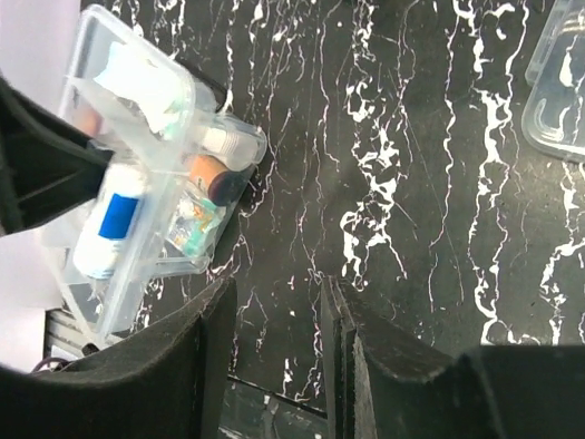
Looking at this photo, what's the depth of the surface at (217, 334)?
4.4 inches
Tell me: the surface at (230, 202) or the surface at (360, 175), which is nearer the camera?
The surface at (360, 175)
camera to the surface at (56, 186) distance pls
11.0 inches
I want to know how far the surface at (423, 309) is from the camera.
15.8 inches
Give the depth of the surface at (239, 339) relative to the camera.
21.1 inches
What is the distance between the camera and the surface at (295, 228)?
19.3 inches
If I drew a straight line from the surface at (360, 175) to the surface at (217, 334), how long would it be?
13.9 inches
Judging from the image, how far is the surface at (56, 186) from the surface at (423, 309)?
12.4 inches
